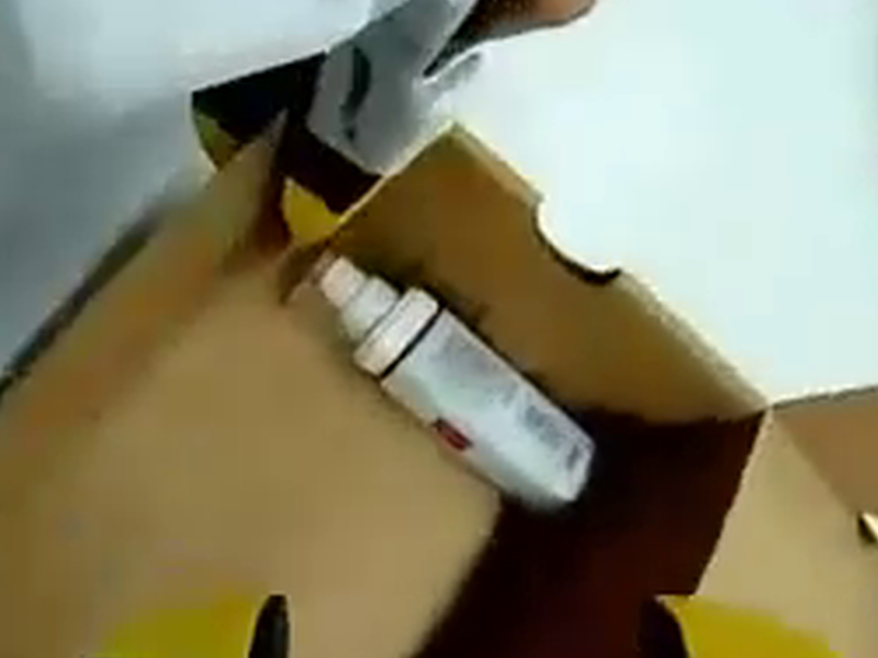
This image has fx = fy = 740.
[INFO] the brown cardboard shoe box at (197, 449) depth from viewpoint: 22.9 cm
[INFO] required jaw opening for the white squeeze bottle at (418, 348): 3.3 cm
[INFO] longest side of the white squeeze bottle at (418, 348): 11.7 cm
